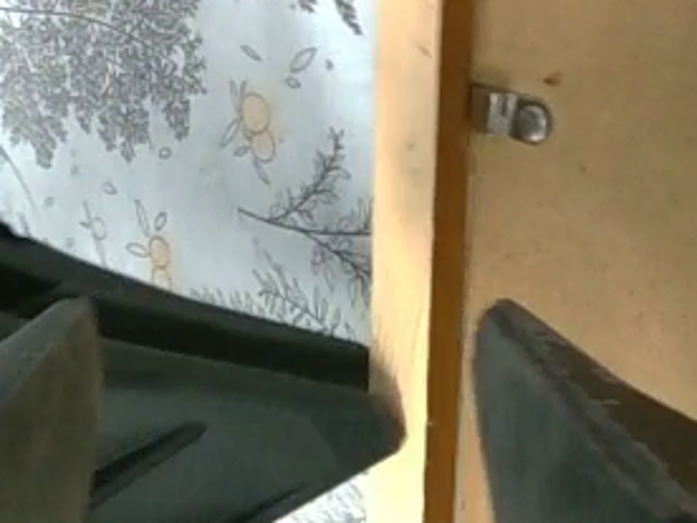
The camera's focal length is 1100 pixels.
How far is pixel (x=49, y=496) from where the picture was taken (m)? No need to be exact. 0.12 m
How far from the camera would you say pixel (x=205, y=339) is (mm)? 208 mm
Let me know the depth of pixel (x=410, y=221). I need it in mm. 193 mm
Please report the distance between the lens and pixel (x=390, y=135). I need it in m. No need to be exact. 0.19 m
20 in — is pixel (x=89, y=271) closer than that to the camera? yes
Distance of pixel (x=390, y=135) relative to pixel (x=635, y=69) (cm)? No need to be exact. 5 cm
